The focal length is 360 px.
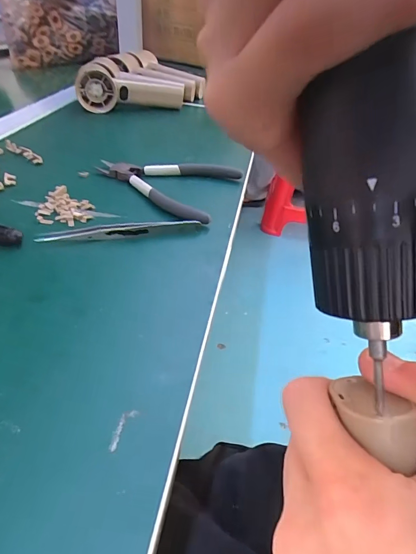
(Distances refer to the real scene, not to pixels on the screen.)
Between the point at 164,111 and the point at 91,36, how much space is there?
417 millimetres

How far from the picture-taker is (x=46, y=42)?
2.416 ft

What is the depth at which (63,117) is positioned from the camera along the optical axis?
0.51 meters

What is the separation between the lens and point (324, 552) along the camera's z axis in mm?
94

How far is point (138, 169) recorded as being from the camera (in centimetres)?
37.9

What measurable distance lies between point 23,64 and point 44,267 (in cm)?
68.7

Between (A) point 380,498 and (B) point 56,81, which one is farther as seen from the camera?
(B) point 56,81

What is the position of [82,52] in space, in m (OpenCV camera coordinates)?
(-0.278, -0.498, 0.801)

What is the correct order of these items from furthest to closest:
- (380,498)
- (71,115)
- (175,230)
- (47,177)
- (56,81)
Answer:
(56,81), (71,115), (47,177), (175,230), (380,498)

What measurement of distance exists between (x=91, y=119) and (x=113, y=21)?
0.42 m

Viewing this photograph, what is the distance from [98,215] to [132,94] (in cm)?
31.2

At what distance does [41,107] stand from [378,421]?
0.60 metres

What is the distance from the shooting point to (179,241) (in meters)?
0.31

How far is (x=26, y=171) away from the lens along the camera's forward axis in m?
0.37

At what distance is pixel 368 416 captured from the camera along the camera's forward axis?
0.11m

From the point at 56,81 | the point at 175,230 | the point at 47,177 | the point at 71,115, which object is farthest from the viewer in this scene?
the point at 56,81

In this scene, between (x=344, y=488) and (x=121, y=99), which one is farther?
(x=121, y=99)

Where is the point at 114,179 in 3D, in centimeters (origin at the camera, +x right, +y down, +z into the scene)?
(-9.8, -10.2, 37.5)

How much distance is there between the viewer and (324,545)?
0.09 metres

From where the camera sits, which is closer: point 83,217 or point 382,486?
point 382,486

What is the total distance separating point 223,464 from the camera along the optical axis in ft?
1.00

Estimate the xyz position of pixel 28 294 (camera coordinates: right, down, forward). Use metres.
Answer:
(-0.118, 0.011, 0.237)

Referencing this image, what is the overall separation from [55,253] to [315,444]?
0.23 meters
